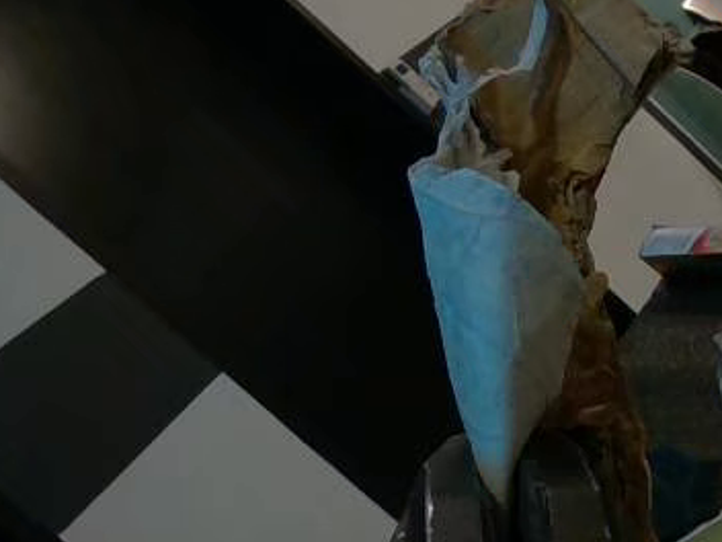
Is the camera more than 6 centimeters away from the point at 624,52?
Yes.
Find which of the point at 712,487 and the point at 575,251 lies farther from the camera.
point at 712,487
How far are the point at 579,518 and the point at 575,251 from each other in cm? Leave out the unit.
3.6
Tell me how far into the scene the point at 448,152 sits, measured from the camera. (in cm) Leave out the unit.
10.9
